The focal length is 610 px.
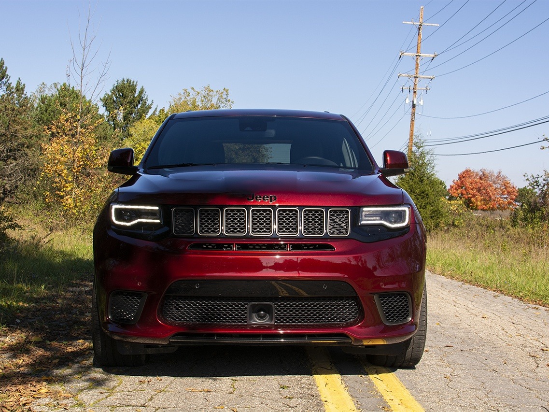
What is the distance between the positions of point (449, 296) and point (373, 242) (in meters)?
5.38

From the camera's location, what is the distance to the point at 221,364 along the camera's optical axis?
404 centimetres

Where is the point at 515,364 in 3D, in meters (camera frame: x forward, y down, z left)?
(4.37, 1.13, -1.71)

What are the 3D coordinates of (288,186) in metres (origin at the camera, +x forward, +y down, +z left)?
(3.57, -0.12, -0.08)

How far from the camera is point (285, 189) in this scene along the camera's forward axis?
3.52 m

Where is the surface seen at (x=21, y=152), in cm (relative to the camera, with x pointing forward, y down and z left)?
(3246, -285, 1352)

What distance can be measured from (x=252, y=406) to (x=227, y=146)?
2.25 metres

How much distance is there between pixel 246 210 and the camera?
135 inches

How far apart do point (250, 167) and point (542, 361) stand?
8.49 ft

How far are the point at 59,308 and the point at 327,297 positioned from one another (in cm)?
354

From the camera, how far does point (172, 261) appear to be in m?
3.31

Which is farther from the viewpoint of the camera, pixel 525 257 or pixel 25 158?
pixel 25 158

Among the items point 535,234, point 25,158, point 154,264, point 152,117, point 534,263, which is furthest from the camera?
point 152,117

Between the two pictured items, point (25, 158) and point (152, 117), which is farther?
point (152, 117)

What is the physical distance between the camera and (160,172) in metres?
4.18

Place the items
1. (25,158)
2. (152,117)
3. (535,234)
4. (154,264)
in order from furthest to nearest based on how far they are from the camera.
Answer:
(152,117)
(25,158)
(535,234)
(154,264)

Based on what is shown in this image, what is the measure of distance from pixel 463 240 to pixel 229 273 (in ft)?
63.4

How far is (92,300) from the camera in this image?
3.71 meters

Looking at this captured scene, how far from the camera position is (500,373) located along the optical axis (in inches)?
162

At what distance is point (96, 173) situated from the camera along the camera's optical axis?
1859cm

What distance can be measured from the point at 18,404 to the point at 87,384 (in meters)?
0.47

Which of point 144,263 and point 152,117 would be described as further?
point 152,117

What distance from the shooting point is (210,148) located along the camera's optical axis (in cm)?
478
